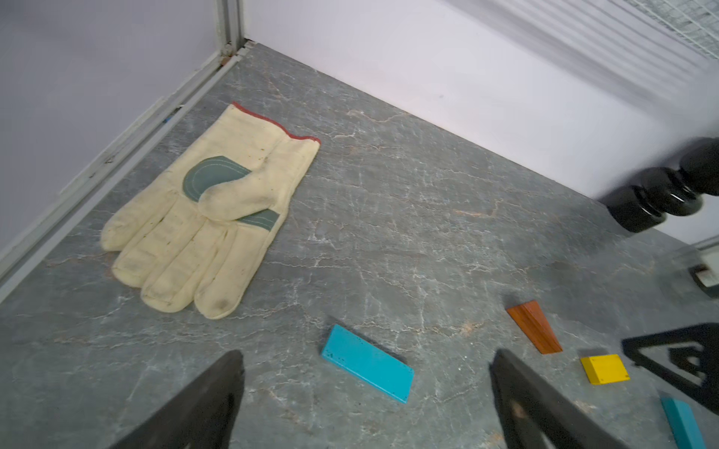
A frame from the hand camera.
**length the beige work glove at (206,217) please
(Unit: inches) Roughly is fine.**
10 inches

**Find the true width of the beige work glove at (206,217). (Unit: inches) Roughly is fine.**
5 inches

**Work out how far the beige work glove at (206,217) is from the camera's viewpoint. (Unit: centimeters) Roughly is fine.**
26 centimeters

